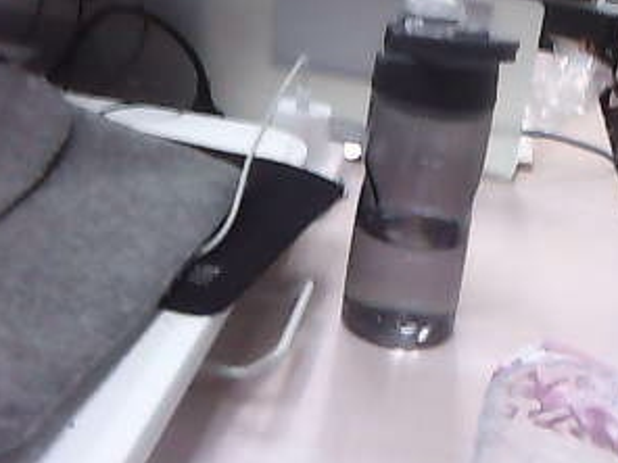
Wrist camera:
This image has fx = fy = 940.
Point (74,42) is at a depth of 77.5 cm.
Point (276,213) appears at a camera distance of 56.9 cm.
Measured from the camera, point (165,226) is 50.9 cm away.
